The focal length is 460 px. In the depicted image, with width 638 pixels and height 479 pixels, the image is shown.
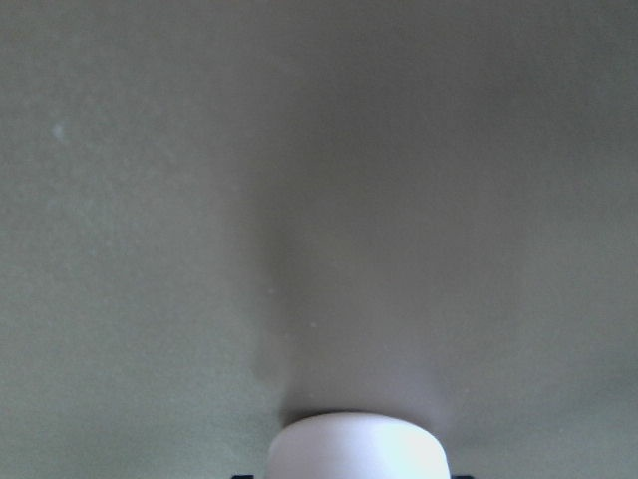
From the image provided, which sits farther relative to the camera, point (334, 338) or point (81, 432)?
point (81, 432)

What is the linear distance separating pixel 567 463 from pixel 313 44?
6.94 inches

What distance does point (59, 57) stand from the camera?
0.198 ft

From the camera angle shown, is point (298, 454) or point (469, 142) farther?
point (298, 454)

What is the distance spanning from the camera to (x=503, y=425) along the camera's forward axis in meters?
0.143

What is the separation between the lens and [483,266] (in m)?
0.087

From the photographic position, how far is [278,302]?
100mm

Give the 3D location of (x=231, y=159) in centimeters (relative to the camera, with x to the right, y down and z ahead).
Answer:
(-1.3, -1.3, 7.1)

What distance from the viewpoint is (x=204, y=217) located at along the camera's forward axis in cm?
8.1

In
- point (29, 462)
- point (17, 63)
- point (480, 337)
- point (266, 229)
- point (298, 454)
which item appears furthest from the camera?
point (29, 462)

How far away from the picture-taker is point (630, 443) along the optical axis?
14.9 cm

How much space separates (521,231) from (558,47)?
3.3 centimetres

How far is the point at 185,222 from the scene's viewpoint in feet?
0.270

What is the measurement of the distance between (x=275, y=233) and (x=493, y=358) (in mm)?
65

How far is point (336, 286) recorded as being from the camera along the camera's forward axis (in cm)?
9.4

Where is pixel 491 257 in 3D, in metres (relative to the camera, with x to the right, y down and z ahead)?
(0.032, 0.003, 0.085)

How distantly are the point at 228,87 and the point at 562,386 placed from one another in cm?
11.3

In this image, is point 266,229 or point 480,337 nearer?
point 266,229

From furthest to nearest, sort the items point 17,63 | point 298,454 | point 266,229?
1. point 298,454
2. point 266,229
3. point 17,63

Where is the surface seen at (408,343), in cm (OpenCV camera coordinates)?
(2.1, 2.4, 11.0)

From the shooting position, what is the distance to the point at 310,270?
0.091m

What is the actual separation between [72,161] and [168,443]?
0.444 ft
